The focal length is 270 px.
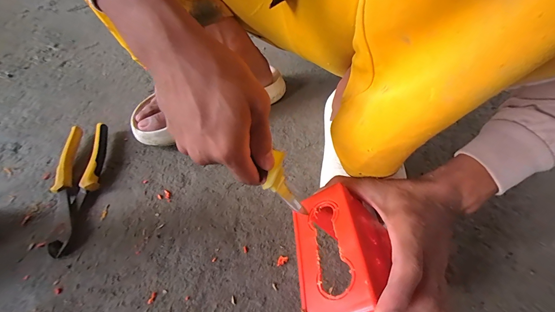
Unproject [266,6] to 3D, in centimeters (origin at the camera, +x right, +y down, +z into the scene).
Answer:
(-1.5, -20.1, 36.7)

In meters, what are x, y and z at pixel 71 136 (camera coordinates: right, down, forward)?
(-0.318, -0.030, 0.423)

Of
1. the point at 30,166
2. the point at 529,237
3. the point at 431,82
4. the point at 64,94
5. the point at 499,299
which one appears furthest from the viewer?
the point at 64,94

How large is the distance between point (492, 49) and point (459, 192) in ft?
0.619

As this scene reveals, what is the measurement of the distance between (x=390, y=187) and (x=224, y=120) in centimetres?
16.7

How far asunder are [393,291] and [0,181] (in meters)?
0.541

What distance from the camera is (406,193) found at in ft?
0.820

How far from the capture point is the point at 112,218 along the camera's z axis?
1.206 feet

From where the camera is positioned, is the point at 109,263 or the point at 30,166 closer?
the point at 109,263

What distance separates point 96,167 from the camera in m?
0.393

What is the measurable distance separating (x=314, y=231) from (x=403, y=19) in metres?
0.175

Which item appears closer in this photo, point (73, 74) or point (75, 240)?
point (75, 240)

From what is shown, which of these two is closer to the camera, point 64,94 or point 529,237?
point 529,237

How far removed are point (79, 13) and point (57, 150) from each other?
0.542 meters

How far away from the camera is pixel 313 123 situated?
0.464 meters

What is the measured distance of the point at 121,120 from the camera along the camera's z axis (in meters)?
0.476

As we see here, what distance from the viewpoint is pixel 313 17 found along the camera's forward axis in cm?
31.7

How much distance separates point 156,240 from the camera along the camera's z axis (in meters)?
0.350

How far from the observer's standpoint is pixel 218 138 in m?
0.191

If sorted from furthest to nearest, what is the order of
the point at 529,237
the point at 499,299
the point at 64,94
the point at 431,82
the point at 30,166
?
1. the point at 64,94
2. the point at 30,166
3. the point at 529,237
4. the point at 499,299
5. the point at 431,82

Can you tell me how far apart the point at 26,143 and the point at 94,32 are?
1.234 feet

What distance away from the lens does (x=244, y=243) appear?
1.147 ft

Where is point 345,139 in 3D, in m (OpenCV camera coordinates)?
(0.062, -0.015, 0.248)
